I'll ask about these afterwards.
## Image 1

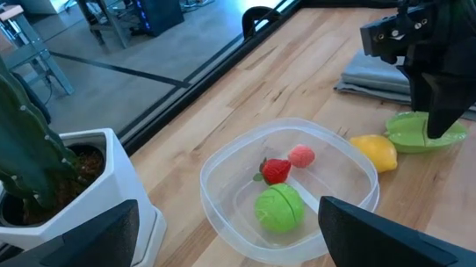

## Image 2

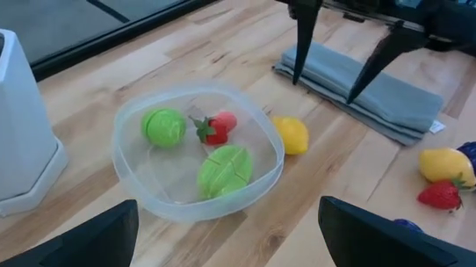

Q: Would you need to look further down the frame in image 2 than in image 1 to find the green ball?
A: no
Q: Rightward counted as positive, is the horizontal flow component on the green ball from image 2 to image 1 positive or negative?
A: positive
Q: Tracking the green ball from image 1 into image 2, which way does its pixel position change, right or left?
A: left
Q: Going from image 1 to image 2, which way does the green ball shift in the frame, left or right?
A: left
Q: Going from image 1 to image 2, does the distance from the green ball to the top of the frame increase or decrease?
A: decrease
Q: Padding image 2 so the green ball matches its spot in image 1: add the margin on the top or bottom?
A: top
